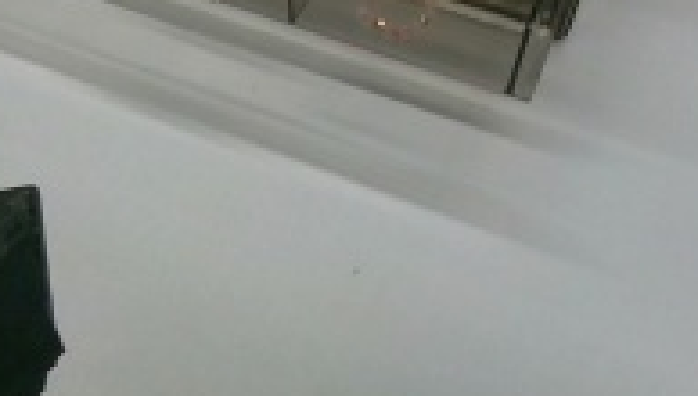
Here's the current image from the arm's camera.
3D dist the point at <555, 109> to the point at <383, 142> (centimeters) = 6.5
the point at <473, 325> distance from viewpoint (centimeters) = 22.2
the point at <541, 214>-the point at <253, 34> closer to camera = point at <541, 214>
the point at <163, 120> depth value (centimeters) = 26.2
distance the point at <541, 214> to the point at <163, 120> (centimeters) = 12.7
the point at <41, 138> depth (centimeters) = 25.4
